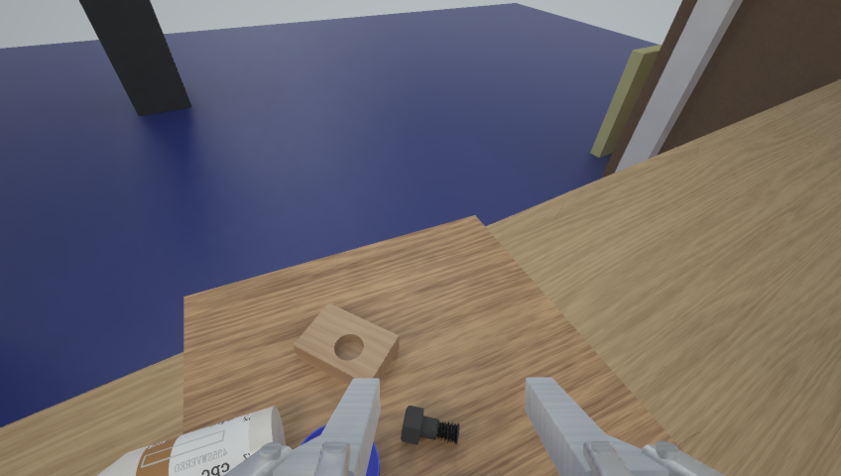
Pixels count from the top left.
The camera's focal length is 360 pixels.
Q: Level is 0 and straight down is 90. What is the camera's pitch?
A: Roughly 43°
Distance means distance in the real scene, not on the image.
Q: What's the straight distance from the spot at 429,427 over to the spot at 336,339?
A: Roughly 11.4 centimetres
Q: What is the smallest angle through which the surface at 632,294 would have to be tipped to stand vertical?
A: Roughly 90°
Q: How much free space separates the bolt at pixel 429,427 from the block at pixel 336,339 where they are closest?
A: Roughly 3.6 centimetres
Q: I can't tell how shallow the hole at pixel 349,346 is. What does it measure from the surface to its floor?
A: Roughly 1.4 centimetres
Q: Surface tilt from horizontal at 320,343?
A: Roughly 0°
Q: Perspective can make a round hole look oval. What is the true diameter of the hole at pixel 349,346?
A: Roughly 2.7 centimetres
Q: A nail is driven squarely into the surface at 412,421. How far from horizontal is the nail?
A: Roughly 89°
